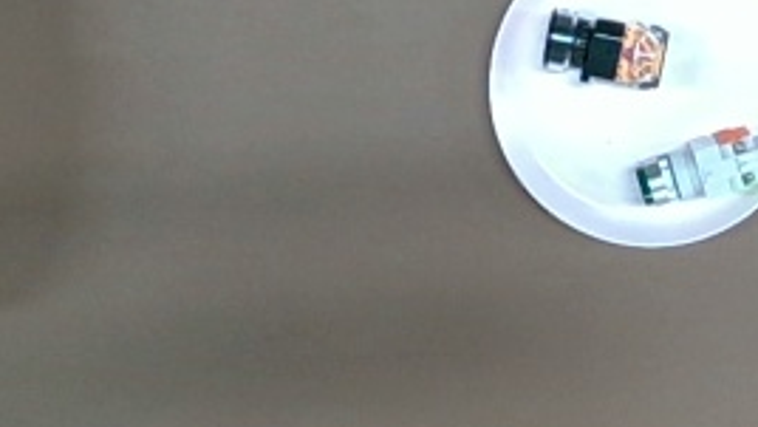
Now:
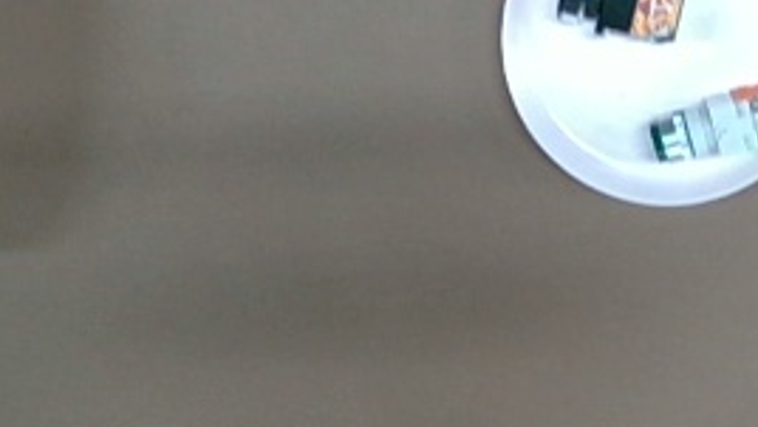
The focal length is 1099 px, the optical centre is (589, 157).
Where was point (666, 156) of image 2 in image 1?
[652, 200]
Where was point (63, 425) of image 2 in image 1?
out of view
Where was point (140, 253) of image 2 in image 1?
[132, 307]
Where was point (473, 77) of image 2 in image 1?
[461, 126]
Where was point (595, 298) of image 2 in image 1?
[585, 341]
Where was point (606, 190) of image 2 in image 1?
[595, 234]
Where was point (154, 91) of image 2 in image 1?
[145, 147]
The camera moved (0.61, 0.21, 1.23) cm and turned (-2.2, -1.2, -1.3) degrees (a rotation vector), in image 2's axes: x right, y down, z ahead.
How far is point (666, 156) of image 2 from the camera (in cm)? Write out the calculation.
Same point in image 1: (652, 200)
Lens distortion: small
With the camera's turn undone = (652, 200) rotated by (2.2, 1.2, 1.3) degrees = (675, 159)
Shift in x = 675 - 666 = 9 px, too small to triangulate
Depth by eye ≈ 61.3 cm
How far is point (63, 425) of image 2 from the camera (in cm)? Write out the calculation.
Same point in image 1: out of view, so can't triangulate
Depth by eye ≈ 69.0 cm
